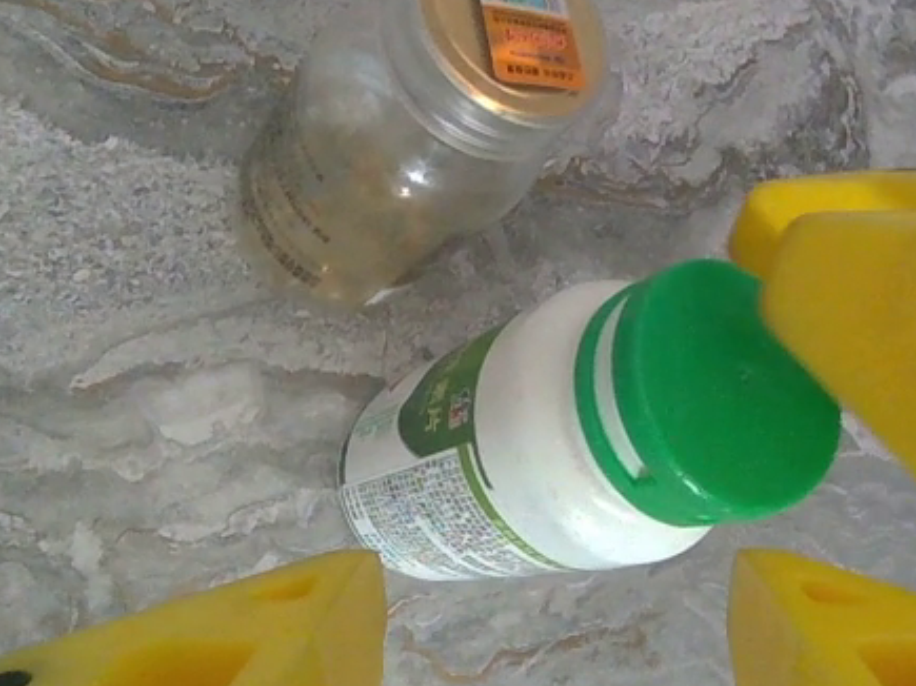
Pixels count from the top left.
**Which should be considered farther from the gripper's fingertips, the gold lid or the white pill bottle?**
the gold lid

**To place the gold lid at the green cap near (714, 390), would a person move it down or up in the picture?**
down

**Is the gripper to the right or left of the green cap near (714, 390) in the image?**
left

